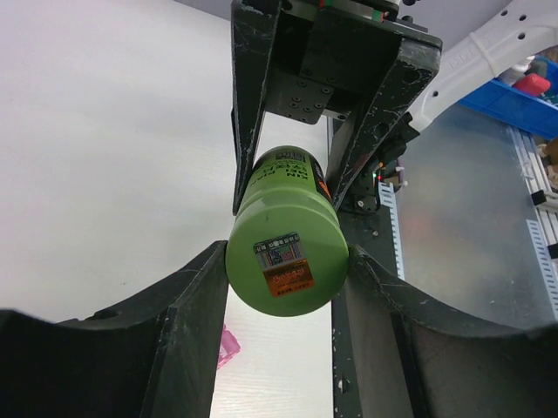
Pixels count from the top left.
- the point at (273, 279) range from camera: 13.5 centimeters
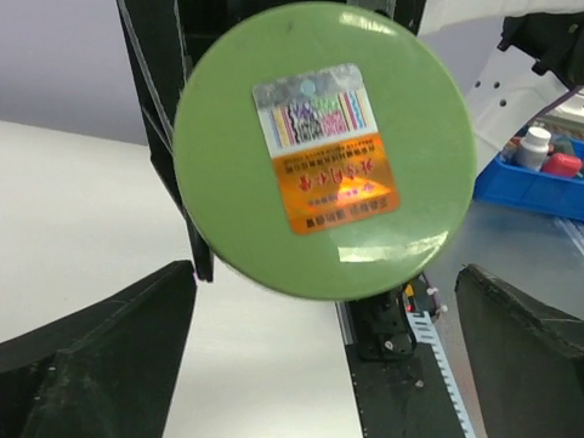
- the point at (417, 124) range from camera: 7.5 centimeters
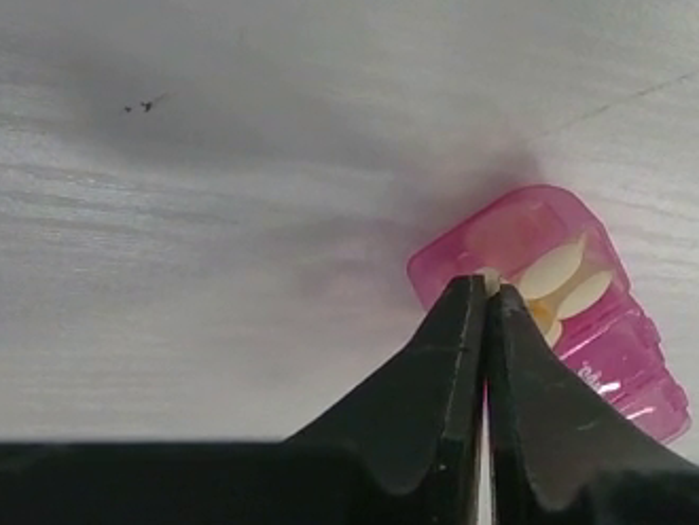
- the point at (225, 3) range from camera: 13.0 centimeters
